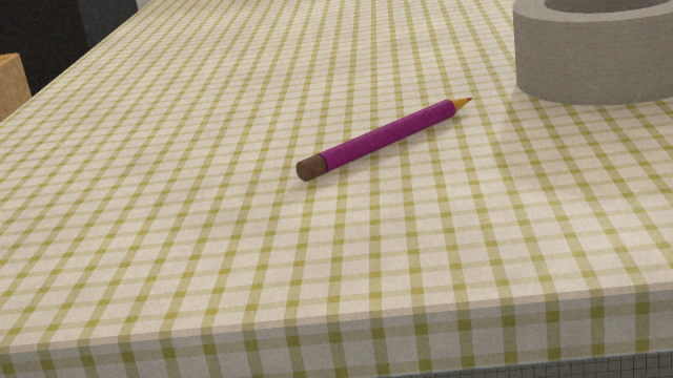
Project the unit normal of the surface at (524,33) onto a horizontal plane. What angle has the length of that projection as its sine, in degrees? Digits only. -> 90
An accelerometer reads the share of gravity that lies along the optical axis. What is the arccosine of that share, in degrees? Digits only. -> 67
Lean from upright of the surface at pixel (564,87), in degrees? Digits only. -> 0
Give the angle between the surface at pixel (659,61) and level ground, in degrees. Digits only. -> 90
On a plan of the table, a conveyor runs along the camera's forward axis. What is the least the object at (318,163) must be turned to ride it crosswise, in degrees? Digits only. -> 40
